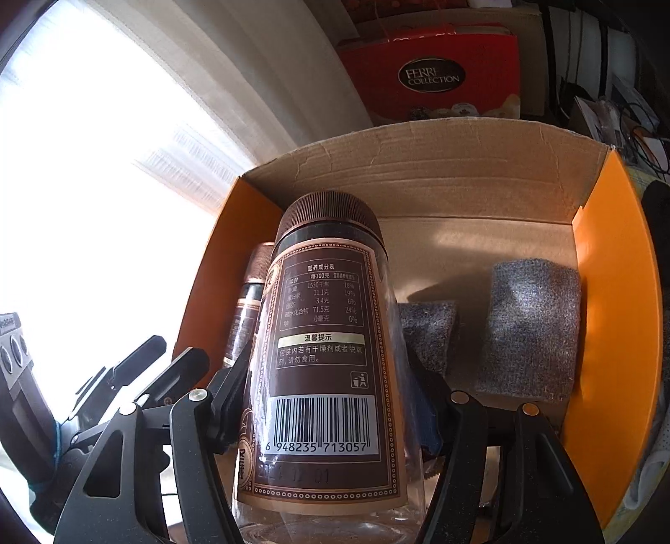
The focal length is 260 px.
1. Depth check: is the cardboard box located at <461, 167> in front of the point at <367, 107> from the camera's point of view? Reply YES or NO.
YES.
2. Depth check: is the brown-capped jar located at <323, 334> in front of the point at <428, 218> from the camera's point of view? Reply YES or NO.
YES.
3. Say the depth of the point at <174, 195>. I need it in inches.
8.9 inches.
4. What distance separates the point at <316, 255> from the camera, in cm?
9.7 centimeters.
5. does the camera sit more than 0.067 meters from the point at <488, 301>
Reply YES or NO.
YES.
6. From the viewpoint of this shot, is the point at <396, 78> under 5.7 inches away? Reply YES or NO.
NO.
